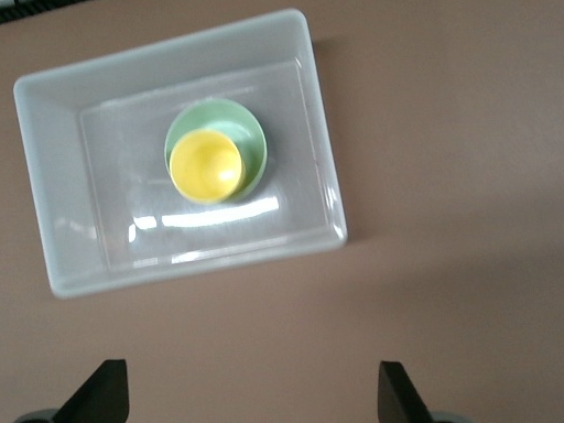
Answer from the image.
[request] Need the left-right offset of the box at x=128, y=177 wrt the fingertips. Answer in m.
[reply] 0.184m to the left
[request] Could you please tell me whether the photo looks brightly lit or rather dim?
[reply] Rather dim
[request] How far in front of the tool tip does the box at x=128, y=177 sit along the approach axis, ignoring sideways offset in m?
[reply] 0.390m
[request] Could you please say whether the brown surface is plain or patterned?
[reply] It looks plain
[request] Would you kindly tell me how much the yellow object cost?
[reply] Can't tell from the photo
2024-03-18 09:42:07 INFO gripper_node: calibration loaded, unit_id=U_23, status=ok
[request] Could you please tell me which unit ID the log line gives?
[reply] The unit ID given in the log line is U_23.
